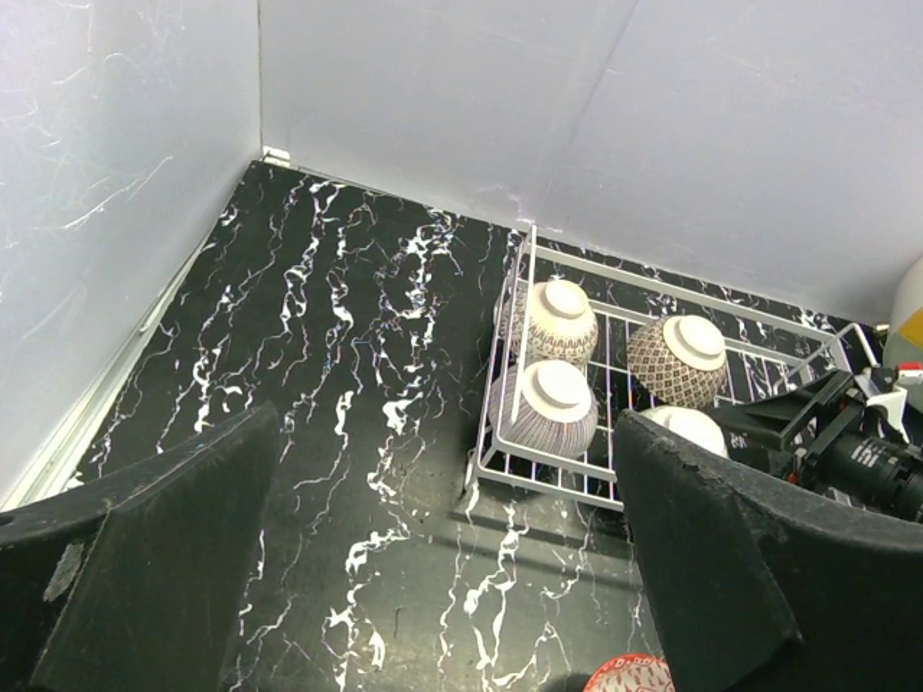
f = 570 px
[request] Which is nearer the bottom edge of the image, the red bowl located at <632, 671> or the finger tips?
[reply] the red bowl located at <632, 671>
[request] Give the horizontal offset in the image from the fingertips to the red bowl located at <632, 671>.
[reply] right: 14.6 centimeters
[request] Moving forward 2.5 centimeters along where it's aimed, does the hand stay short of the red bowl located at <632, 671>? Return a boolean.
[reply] false
